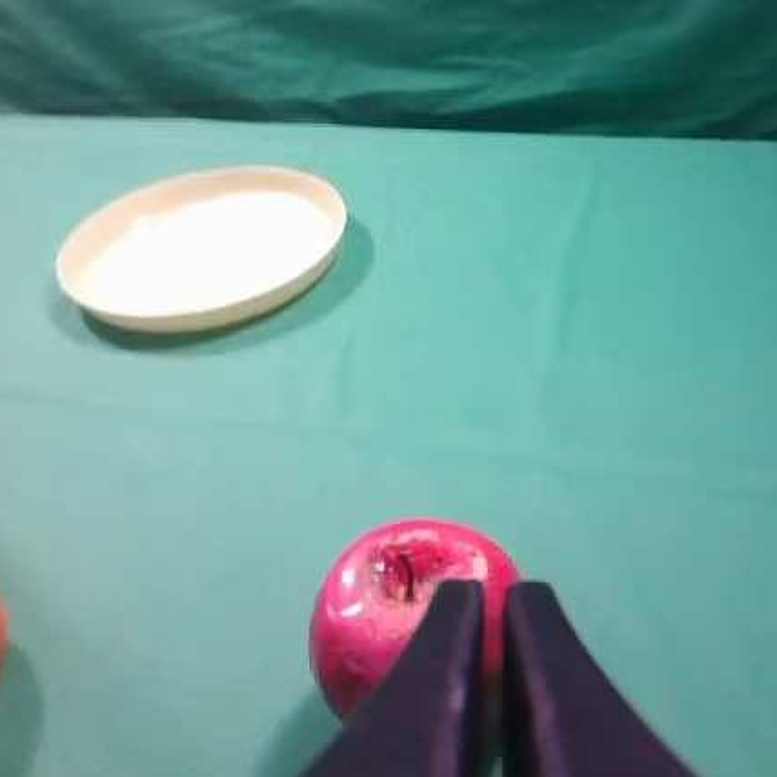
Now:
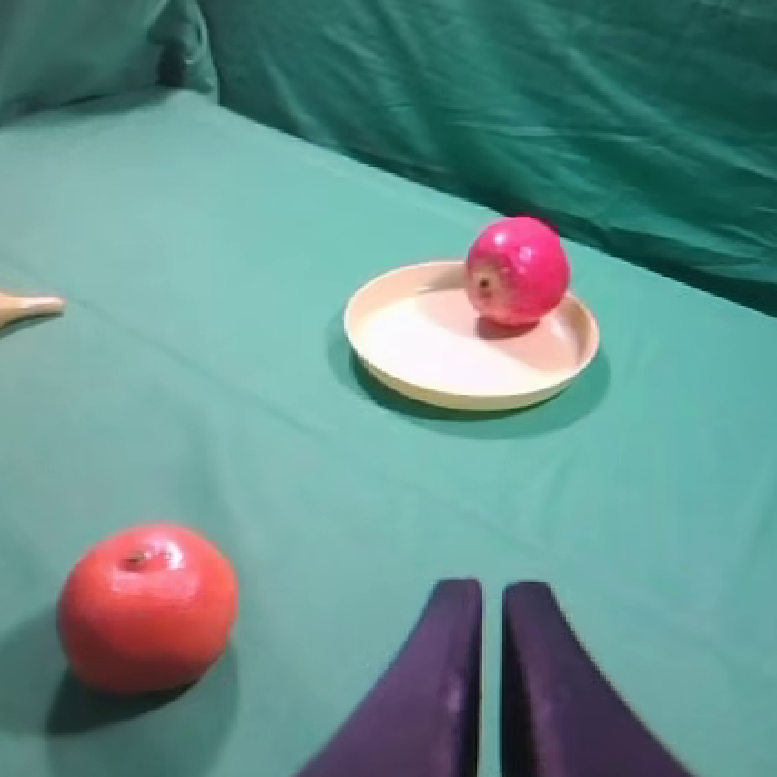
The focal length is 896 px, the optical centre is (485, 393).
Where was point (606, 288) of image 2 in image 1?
[347, 159]
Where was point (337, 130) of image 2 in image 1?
[6, 92]
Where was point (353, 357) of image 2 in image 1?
[83, 312]
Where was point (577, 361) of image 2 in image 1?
[331, 237]
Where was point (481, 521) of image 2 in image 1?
[272, 426]
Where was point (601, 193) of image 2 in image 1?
[310, 66]
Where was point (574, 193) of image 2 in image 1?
[282, 76]
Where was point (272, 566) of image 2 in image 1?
[45, 555]
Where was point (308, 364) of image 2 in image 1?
[34, 337]
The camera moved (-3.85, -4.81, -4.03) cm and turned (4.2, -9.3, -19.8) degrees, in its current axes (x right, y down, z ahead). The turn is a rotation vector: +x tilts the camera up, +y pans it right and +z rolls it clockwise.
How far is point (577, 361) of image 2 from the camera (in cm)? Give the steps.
In image 1: (331, 237)
Lens distortion: small
Without the rotation = (331, 237) rotated by (-4.2, 9.3, 19.8) degrees = (525, 287)
Disparity in y = 287 − 361 = -74 px
Pixels from centre = 287 − 393 = -106 px
Depth = (focal length × move down − pixels from centre × move ahead) ÷ disparity = (896 × (-4.81) − (-106) × (-4.03)) ÷ (-74) = (-4309.76 − 427.18) ÷ (-74) = -4736.94 ÷ (-74) = 64.0 cm
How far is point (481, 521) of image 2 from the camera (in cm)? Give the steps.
In image 1: (272, 426)
Lens distortion: small
Without the rotation = (272, 426) rotated by (-4.2, 9.3, 19.8) degrees = (408, 441)
Disparity in y = 441 − 521 = -80 px
Pixels from centre = 441 − 393 = 48 px
Depth = (focal length × move down − pixels from centre × move ahead) ÷ disparity = (896 × (-4.81) − 48 × (-4.03)) ÷ (-80) = (-4309.76 − (-193.44)) ÷ (-80) = -4116.32 ÷ (-80) = 51.5 cm
